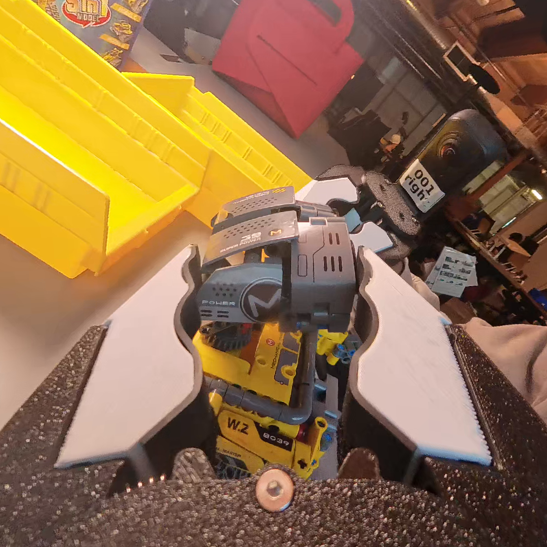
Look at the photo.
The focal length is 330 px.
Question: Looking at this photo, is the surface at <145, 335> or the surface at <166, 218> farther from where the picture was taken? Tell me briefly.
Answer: Probably the surface at <166, 218>.

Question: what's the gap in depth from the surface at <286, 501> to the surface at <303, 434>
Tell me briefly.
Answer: Around 117 millimetres deeper.

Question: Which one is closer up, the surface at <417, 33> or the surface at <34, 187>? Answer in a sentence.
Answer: The surface at <34, 187> sits closer.

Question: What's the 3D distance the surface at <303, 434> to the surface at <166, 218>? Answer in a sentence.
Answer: That's roughly 268 millimetres.

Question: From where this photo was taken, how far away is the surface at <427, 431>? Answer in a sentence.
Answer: I'd estimate 63 millimetres.

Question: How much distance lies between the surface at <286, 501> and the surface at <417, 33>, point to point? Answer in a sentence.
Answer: My estimate is 6051 millimetres.

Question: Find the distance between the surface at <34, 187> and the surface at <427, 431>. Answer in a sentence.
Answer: It's about 280 millimetres.

